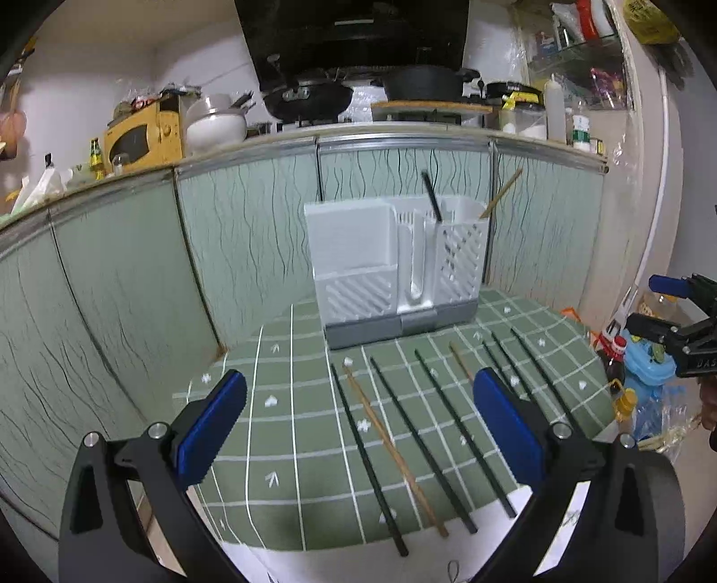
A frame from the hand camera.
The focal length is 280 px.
In the real scene, the green checked cloth @ (305,431) and the spot at pixel (421,259) are separated by 0.25 m, point to point.
Seen from the camera, the green checked cloth @ (305,431) lies at a depth of 0.26 m.
The 3D distance between the spot at pixel (438,241) and the white slotted utensil holder @ (397,260) comes to 0.06 m.
The distance between the camera and the white slotted utensil holder @ (397,260) comes out to 0.34 m.
Relative to the camera, the spot at pixel (196,170) sits at a depth of 0.63 m.
